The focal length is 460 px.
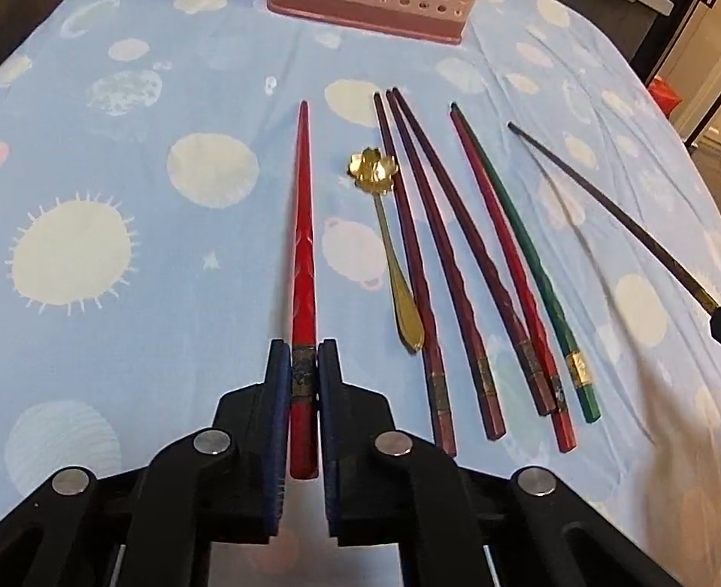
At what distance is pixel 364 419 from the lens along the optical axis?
0.088 meters

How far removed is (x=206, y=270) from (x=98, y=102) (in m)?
0.140

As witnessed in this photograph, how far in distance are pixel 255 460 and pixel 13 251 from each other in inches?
7.19

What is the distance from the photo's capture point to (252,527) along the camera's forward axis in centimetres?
6.4

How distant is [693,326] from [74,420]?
15.21 inches

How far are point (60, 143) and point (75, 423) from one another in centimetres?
15.9

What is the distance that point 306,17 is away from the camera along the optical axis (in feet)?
1.102

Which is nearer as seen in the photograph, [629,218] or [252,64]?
[252,64]

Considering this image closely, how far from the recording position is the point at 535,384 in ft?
0.713

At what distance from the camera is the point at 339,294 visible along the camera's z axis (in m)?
0.215

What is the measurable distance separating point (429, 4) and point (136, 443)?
1.278 feet

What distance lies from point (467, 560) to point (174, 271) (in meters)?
0.180

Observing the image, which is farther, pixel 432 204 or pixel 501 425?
pixel 432 204

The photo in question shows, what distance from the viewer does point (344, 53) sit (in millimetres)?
321

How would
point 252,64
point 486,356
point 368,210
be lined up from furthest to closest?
point 252,64, point 368,210, point 486,356

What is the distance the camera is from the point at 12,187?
0.188 metres

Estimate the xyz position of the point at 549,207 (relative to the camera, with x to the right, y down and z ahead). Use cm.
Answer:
(13.1, -5.5, 29.4)

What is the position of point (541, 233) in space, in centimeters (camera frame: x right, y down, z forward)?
(11.6, -3.5, 27.8)

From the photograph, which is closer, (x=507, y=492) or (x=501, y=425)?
(x=507, y=492)

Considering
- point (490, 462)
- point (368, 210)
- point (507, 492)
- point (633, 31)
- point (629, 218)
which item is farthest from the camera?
point (633, 31)

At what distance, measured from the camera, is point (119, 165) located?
8.45 inches

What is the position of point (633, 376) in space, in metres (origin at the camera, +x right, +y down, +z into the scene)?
(0.166, 0.055, 0.243)

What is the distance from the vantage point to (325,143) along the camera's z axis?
263 mm
